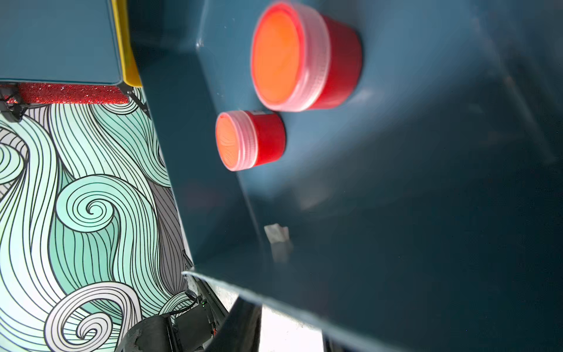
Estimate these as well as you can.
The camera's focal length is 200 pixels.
Pick the farther one: the spot at pixel x=309, y=45 or the spot at pixel x=129, y=223.
=> spot at pixel x=129, y=223
Say the depth of the spot at pixel x=220, y=62. (in cm) Just the number.
=> 16.0
For the log: distance between the spot at pixel x=212, y=236 and the spot at pixel x=131, y=233, in cm? Just the number.
=> 58.4
Give me the range from the camera to the spot at pixel x=95, y=328. (in cm) Just the number.
=> 52.9
For this image, determine the depth of the spot at pixel x=131, y=233. (in cm) Just the number.
=> 57.9
